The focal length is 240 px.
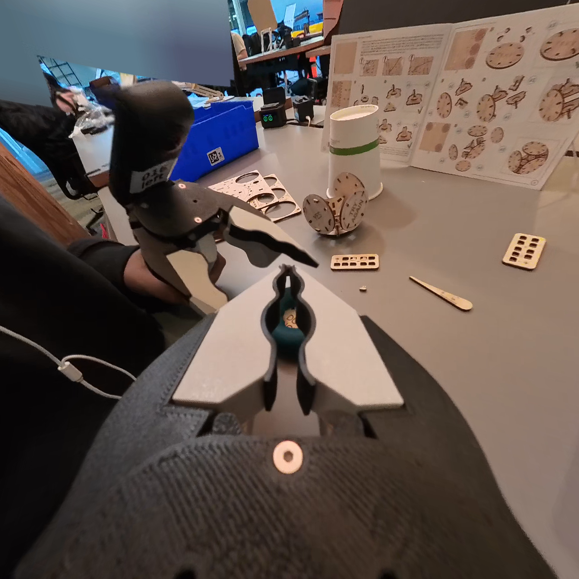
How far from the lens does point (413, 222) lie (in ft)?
1.038

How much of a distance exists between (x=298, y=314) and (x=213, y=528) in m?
0.075

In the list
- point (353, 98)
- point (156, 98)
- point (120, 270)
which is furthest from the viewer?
point (353, 98)

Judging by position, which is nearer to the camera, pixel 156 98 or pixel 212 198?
pixel 156 98

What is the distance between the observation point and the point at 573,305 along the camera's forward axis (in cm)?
20.1

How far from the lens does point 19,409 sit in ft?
0.459

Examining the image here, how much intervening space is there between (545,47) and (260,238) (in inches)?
15.12

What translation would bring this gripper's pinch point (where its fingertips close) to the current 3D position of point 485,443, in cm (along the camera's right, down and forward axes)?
(12.4, 11.2, 0.1)

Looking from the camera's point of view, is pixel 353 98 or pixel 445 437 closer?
pixel 445 437

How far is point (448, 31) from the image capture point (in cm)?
31.9

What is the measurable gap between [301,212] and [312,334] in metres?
0.333

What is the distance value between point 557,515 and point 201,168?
704 millimetres

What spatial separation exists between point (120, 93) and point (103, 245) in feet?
0.750

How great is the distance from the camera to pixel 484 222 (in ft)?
0.950

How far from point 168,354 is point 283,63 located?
304.1 centimetres

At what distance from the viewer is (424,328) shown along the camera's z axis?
0.215m

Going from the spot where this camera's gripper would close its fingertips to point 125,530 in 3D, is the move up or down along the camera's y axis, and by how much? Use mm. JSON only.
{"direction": "down", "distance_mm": 55}

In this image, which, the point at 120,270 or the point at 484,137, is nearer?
the point at 120,270

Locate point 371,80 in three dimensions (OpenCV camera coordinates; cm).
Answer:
(13.3, -33.8, 39.4)

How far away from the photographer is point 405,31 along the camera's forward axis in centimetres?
34.2

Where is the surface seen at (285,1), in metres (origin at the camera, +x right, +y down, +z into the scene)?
(-0.076, -5.792, 4.883)

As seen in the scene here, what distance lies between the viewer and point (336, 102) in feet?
1.448

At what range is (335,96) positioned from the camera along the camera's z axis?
0.437 m

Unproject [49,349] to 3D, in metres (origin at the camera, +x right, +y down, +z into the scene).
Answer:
(-0.172, 0.043, 0.174)

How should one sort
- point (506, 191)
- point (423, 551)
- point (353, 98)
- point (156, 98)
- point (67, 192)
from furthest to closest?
point (67, 192), point (353, 98), point (506, 191), point (156, 98), point (423, 551)

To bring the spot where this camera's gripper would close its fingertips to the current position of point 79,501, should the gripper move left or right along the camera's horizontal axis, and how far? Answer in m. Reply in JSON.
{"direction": "left", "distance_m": 0.041}

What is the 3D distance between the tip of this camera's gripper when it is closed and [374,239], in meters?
0.198
